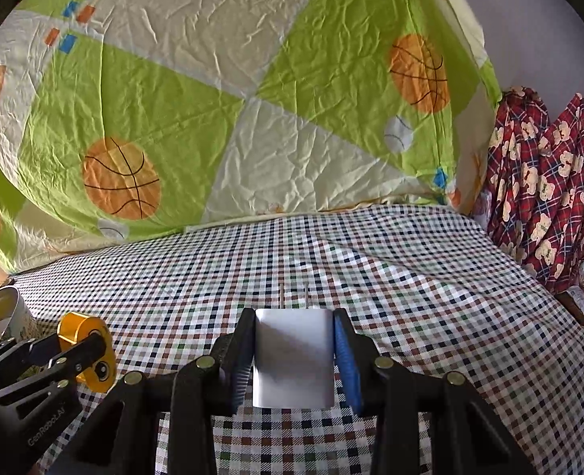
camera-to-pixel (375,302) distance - 23 centimeters.
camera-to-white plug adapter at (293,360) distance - 10 centimeters.
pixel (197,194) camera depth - 38 centimeters.
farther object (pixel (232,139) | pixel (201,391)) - Pixel (232,139).
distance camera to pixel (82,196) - 33 centimeters.
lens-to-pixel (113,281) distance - 30 centimeters.
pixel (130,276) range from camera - 31 centimeters.
